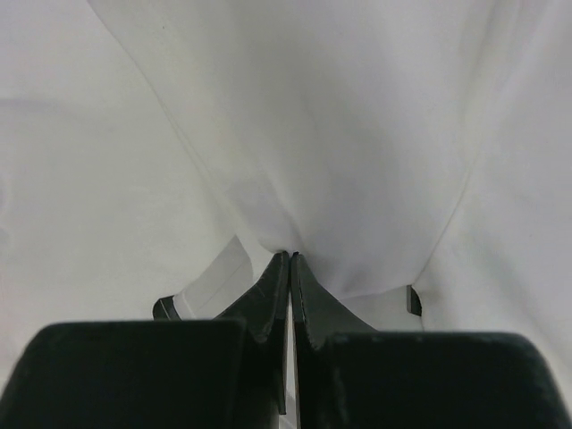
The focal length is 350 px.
Question: What depth does the camera see the point at x=353, y=205 at? Round it. Reply in plain English.
Answer: 15 cm or so.

Question: What's the z-distance of the point at x=557, y=221 from the camera? Round it. Reply in plain English.
Answer: I'd estimate 15 cm.

Question: Give me the range from the camera to the point at x=375, y=27. Round it. Reply in plain English.
Answer: It's roughly 14 cm from the lens.

Question: What's the depth to the point at x=293, y=145? Round it. Reply in plain English.
Answer: Roughly 16 cm from the viewpoint.

Question: What's the camera's distance to the point at x=348, y=191? Round it. Reply in plain English.
Answer: It's about 16 cm away.

Question: From this vantage point, how far off is the point at x=197, y=98? Round it. Reply in plain English.
Answer: 17 cm or so.

